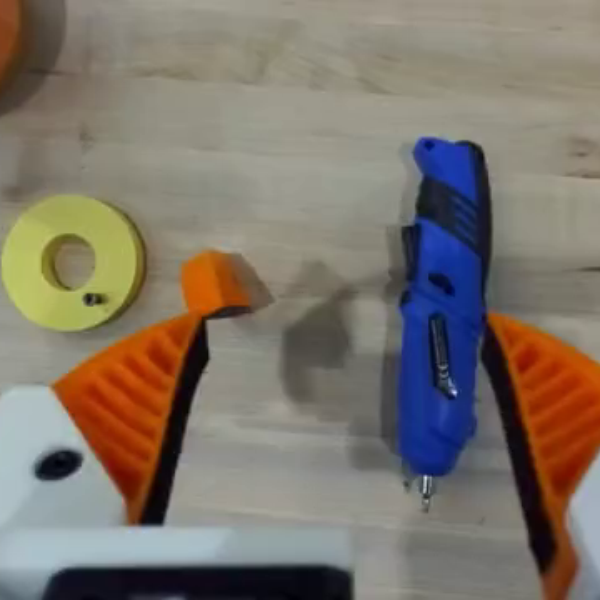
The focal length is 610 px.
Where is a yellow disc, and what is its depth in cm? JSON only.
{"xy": [64, 217], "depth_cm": 39.5}
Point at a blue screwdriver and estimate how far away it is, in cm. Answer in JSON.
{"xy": [449, 232], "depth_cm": 36.4}
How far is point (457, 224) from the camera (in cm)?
36.4
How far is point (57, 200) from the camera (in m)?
0.395
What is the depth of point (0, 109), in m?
0.414
